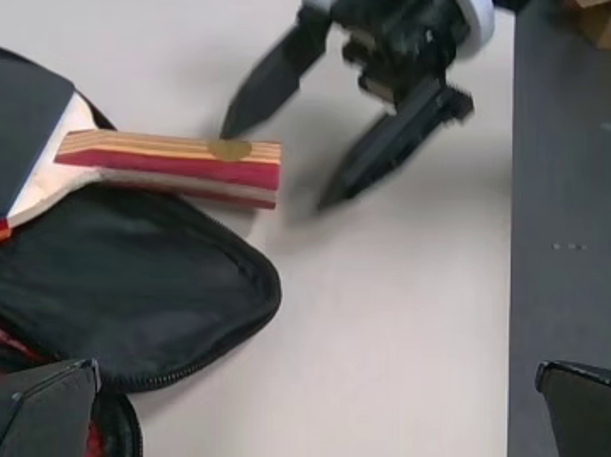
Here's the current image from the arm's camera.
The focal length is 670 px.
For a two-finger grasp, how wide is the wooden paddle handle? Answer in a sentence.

To grasp the wooden paddle handle, the gripper must open about 24 mm.

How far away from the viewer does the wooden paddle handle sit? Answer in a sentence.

Seen from the camera, the wooden paddle handle lies at a depth of 297 mm.

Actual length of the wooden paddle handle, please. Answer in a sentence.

The overall length of the wooden paddle handle works out to 98 mm.

